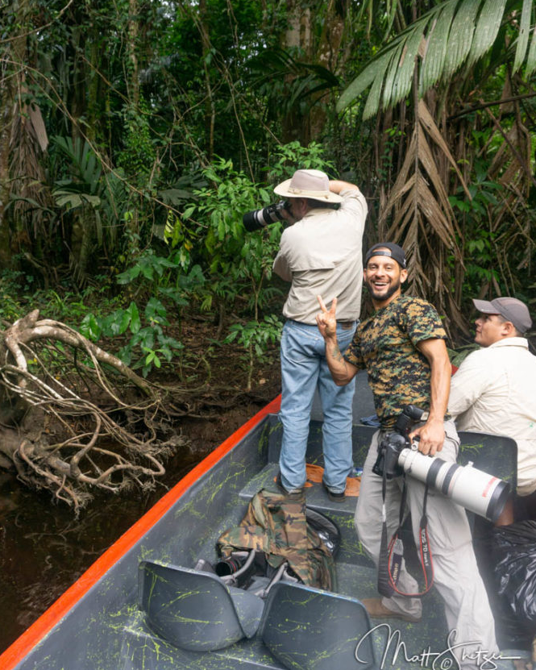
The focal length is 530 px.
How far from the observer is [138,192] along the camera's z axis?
4236mm

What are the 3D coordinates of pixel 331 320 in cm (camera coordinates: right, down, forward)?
(24, -6, 205)

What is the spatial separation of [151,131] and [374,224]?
2899mm

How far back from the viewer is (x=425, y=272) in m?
4.15

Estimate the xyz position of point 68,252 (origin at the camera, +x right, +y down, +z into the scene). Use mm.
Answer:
(-2726, -1121, 7274)

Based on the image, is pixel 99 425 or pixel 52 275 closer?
pixel 99 425

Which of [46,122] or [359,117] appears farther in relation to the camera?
[46,122]

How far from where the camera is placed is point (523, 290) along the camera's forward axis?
5961 millimetres

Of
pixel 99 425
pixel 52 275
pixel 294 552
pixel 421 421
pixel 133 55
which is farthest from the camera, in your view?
pixel 52 275

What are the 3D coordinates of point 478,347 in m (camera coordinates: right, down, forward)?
(1.77, 0.10, 4.51)

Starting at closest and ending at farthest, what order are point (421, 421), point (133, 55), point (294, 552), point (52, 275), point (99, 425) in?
point (421, 421)
point (294, 552)
point (99, 425)
point (133, 55)
point (52, 275)

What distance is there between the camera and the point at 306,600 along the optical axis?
157 cm

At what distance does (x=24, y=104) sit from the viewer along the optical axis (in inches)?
207

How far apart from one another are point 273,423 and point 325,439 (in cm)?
57

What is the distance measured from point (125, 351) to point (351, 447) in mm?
2058

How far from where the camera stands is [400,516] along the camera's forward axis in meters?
1.84

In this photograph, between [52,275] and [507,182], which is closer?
[507,182]

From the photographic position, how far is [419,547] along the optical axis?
5.73 feet

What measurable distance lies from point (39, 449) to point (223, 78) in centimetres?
370

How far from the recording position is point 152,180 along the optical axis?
456cm

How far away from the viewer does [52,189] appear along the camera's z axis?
6241 mm

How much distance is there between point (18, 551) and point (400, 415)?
2547 millimetres

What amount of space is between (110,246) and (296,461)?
4424mm
